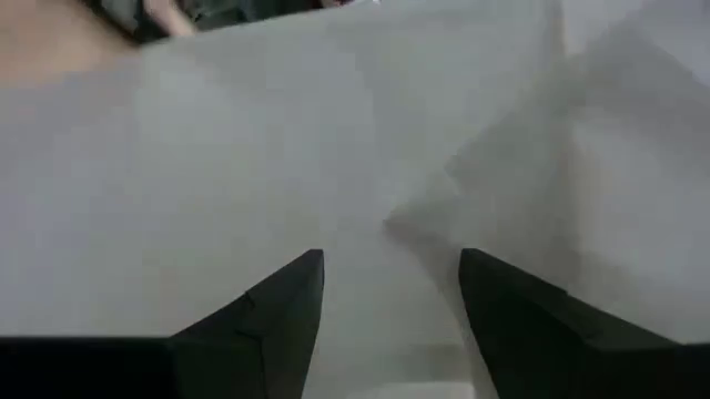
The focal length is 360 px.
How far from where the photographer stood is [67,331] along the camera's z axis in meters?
0.18

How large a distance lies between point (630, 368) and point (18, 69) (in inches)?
16.97

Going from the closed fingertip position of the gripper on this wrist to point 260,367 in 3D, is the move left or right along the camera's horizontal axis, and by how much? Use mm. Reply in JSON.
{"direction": "left", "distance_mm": 26}

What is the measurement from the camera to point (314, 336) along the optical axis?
3.62 inches

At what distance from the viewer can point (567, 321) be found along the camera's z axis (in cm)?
6.3

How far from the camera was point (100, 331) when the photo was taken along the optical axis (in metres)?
0.18

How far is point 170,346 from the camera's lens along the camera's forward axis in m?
0.03

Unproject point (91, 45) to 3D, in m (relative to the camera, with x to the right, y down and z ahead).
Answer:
(-0.292, -0.172, 0.391)

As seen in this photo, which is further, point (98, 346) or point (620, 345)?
point (620, 345)

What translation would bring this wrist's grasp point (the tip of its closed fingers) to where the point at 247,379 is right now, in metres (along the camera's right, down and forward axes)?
(-0.026, 0.007, -0.058)

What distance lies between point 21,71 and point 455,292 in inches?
15.35

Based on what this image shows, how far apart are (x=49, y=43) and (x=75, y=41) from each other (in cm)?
3.5

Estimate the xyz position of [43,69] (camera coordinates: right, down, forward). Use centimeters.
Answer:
(-28.5, -12.1, 32.4)

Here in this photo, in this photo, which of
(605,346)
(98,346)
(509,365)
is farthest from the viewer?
(509,365)

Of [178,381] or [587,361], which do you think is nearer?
[178,381]

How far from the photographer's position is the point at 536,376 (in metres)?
0.07

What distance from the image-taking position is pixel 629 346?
5.2cm

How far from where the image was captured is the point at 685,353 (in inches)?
1.63

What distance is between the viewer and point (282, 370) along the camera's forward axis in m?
0.07

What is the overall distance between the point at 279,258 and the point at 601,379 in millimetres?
135

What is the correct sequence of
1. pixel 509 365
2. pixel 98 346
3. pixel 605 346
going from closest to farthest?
pixel 98 346
pixel 605 346
pixel 509 365

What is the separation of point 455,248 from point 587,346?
82mm

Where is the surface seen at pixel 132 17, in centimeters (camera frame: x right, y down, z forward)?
(-28.5, -23.4, 45.0)

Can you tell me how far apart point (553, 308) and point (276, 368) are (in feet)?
0.17

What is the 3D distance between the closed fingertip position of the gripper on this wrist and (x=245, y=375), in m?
0.07

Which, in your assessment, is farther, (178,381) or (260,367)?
(260,367)
